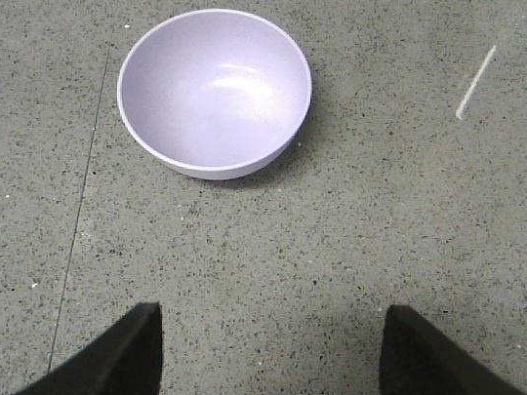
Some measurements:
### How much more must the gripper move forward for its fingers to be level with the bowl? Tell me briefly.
The bowl: 11.6 inches.

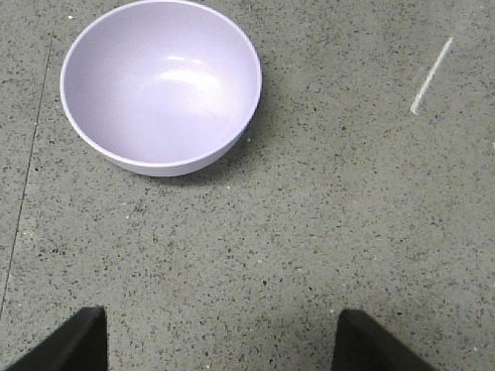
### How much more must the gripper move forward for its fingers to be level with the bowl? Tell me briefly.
The bowl: 11.6 inches.

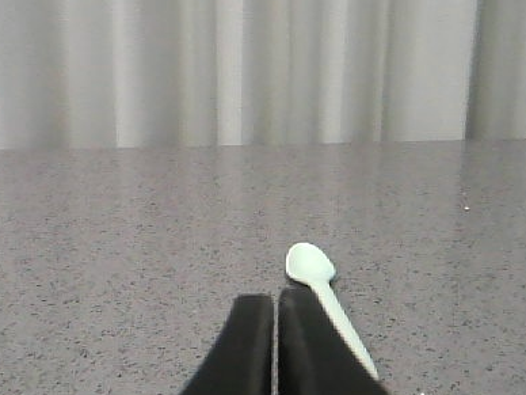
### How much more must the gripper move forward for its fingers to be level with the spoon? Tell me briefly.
The spoon: 11.3 inches.

